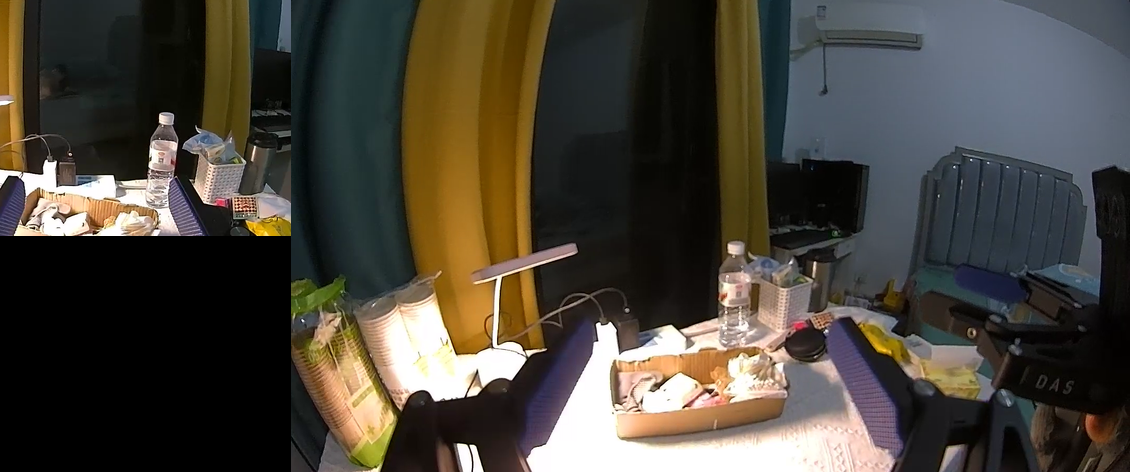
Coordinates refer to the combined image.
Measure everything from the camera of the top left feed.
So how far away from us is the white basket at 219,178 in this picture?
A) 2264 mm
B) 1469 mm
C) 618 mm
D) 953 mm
C)
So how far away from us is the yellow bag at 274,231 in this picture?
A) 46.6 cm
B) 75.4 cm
A)
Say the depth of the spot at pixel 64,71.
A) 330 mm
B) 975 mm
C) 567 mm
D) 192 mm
B)
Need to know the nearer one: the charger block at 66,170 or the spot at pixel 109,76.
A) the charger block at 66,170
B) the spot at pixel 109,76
A)
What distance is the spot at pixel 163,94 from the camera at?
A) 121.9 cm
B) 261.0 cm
A)
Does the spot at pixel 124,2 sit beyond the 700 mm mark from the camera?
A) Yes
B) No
A)
